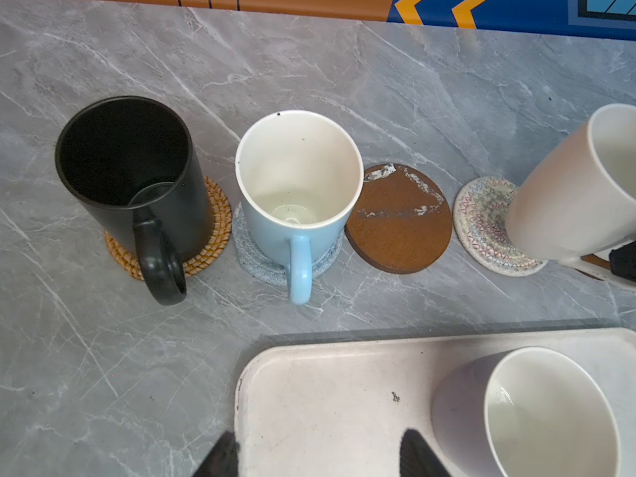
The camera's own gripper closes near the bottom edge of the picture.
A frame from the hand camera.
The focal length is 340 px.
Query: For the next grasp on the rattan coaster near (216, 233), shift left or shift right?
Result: left
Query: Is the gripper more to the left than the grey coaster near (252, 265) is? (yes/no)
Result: no
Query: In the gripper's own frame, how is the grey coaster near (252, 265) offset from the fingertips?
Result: 2.3 inches left, 2.1 inches down, 8.0 inches forward
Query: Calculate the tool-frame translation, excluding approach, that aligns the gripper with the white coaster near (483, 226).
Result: 6.7 inches right, 1.6 inches down
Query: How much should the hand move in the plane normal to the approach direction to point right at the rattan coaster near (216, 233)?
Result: 3.6 inches left, 1.3 inches down
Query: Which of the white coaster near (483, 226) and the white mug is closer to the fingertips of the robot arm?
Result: white mug
